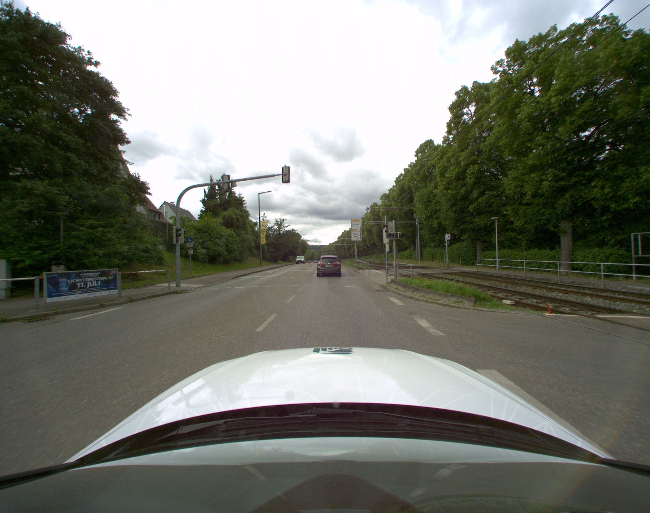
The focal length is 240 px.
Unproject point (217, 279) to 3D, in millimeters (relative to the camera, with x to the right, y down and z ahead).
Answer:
(-7845, 1702, 17085)

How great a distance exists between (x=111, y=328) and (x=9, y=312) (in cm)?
409

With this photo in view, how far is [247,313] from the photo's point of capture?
6.55 metres

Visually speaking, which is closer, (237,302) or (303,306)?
(303,306)

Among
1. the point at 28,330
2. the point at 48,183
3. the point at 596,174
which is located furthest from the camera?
the point at 596,174

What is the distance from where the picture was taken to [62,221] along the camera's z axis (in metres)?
10.0

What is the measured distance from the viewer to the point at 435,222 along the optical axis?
27310 mm

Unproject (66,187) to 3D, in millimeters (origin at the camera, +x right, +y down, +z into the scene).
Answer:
(-11122, -2816, 10264)

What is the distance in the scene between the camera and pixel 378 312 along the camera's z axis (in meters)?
6.51

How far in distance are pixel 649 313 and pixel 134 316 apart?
13.3m

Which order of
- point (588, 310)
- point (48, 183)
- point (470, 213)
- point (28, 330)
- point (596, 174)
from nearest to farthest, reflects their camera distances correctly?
point (28, 330) < point (588, 310) < point (48, 183) < point (596, 174) < point (470, 213)

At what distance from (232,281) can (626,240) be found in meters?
23.2

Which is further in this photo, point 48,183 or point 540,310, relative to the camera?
point 48,183

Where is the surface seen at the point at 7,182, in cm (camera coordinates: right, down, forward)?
(-1267, -283, 956)

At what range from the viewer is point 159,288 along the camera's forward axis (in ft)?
39.9

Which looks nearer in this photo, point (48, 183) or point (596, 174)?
point (48, 183)

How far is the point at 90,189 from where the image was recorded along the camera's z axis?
37.0ft

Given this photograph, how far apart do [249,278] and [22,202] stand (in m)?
10.7

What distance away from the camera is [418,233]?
114 ft

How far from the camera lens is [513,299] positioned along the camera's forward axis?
25.5ft

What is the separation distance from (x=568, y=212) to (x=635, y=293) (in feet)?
22.4

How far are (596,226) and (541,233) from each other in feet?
12.6

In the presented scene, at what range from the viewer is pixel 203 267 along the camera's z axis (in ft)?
69.2
